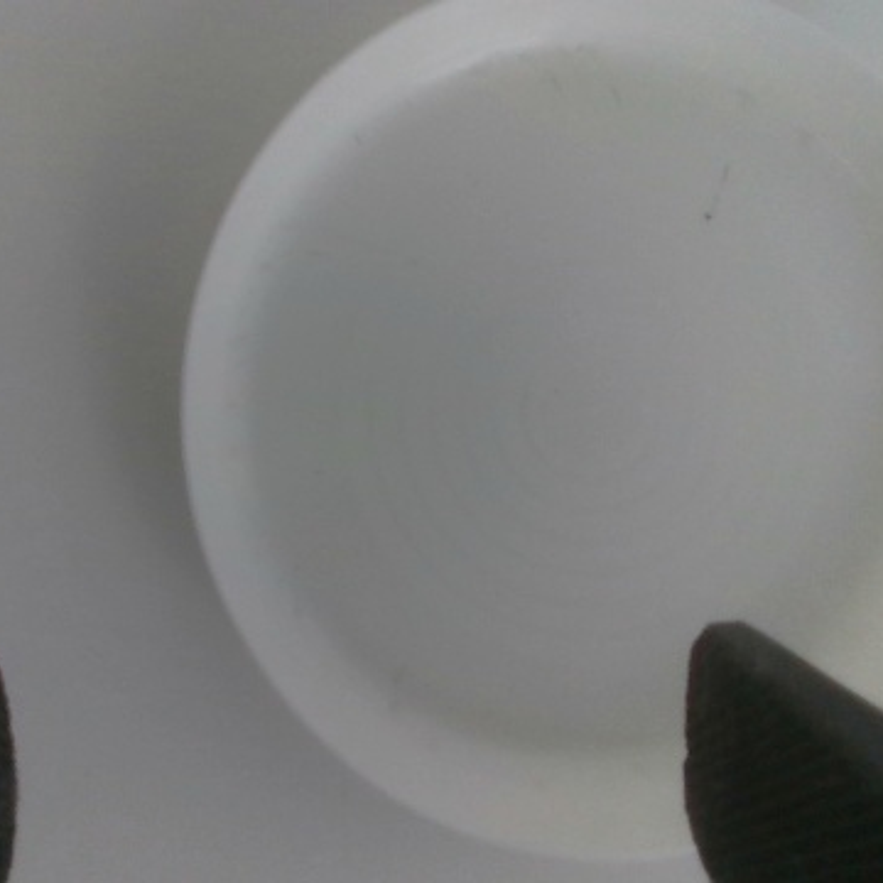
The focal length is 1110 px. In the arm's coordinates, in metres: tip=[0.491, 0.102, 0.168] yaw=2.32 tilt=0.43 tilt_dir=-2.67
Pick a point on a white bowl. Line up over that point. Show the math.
White bowl: at (604, 383)
Going straight down, the gripper lands at: (270, 609)
Offset right in the image ≈ 0.080 m
Offset up in the image ≈ 0.050 m
Image right, in the arm's axes = (cos(yaw), sin(yaw)) = (cos(2.32), sin(2.32)) = (-0.681, 0.732)
Image up, in the arm's axes = (-sin(yaw), cos(yaw)) = (-0.732, -0.681)
Move = offset right · image right + offset up · image up = 0.080 · (-0.681, 0.732) + 0.050 · (-0.732, -0.681) = (-0.091, 0.025) m
Goal = tip + move = (0.491, 0.102) + (-0.091, 0.025) = (0.400, 0.127) m
Distance to move = √((-0.091)² + 0.025²) = 0.094 m
Lined up before moving (within 0.02 m)? 0.094 ≥ 0.02, so no
